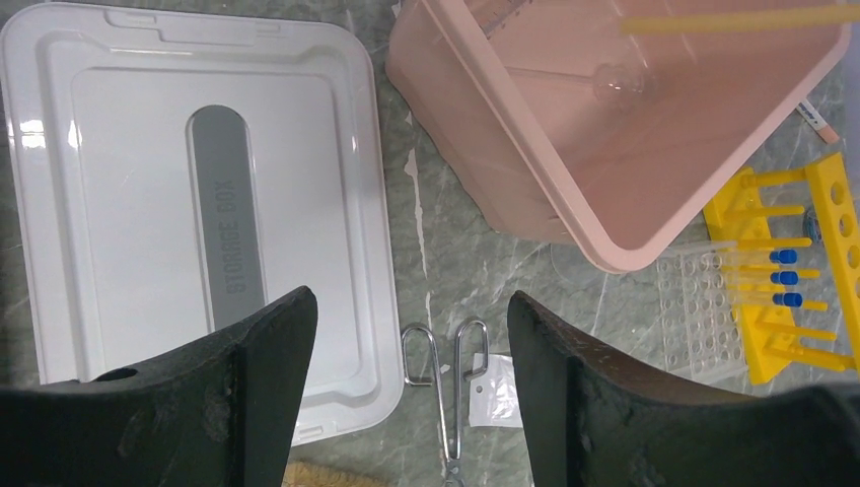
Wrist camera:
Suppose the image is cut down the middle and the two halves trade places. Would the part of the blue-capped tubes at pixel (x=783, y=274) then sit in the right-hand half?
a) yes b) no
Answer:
b
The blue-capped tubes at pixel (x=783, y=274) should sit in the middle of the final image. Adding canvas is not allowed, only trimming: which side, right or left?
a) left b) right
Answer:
a
